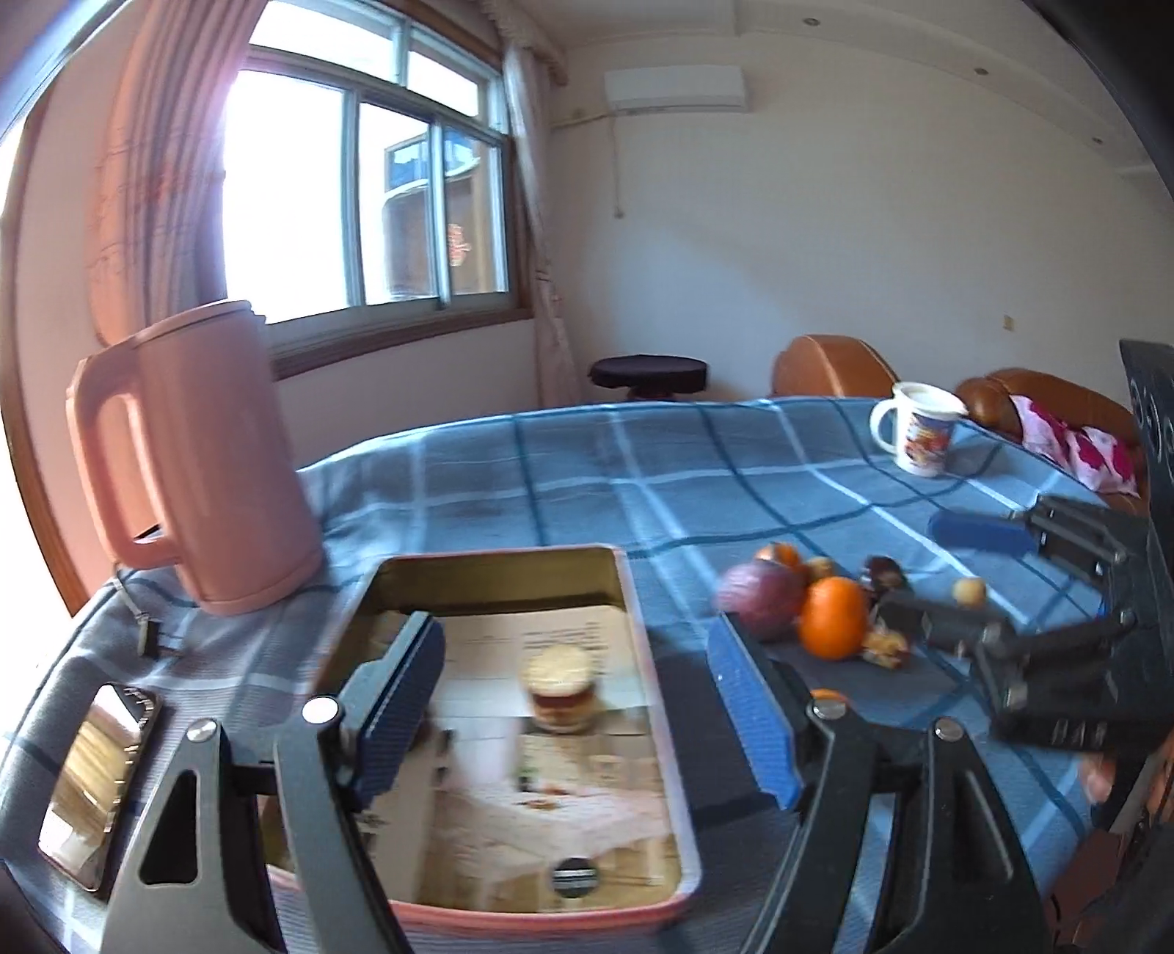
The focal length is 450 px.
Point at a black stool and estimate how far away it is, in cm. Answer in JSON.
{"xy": [650, 375], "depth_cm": 203.8}
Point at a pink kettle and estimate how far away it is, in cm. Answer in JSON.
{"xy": [199, 456], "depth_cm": 23.4}
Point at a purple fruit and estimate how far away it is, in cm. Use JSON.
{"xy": [760, 591], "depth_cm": 21.8}
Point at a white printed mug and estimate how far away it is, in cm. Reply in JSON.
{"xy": [921, 430], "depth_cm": 41.1}
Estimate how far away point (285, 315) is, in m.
1.02
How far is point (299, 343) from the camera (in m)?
1.05
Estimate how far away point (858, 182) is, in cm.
164.0
